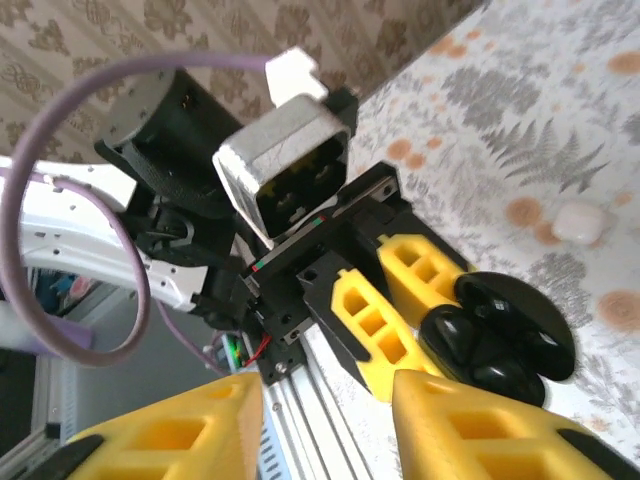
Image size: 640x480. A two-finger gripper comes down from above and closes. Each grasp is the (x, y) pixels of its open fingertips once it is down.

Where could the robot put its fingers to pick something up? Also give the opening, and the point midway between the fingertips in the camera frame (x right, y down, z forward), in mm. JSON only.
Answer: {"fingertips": [[546, 217], [614, 234]], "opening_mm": 67, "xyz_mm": [283, -16, 428]}

